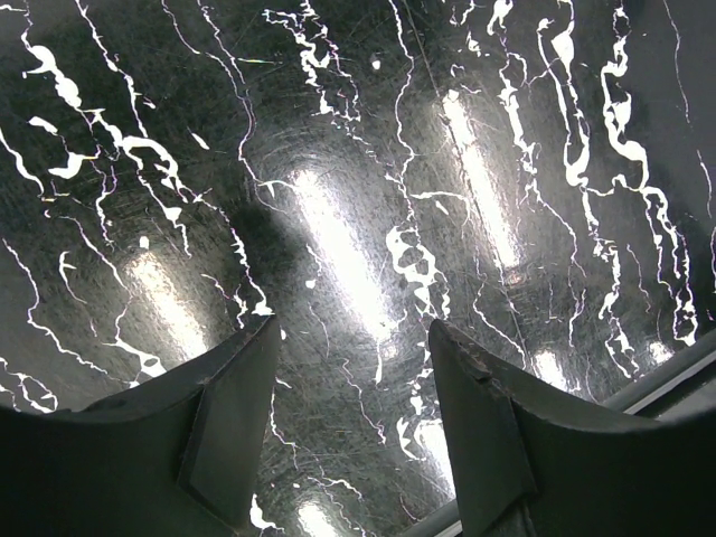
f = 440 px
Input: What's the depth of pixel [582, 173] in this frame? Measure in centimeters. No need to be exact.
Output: The camera is 29 centimeters from pixel [582, 173].
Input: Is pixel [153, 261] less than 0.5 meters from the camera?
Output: yes
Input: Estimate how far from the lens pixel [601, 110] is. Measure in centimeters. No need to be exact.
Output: Its depth is about 28 centimeters.
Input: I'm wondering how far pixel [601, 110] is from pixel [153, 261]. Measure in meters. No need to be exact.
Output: My estimate is 0.29 meters.
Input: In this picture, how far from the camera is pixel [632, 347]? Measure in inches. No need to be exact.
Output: I'd say 13 inches.
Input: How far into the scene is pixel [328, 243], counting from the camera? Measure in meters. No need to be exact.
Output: Maybe 0.25 meters.
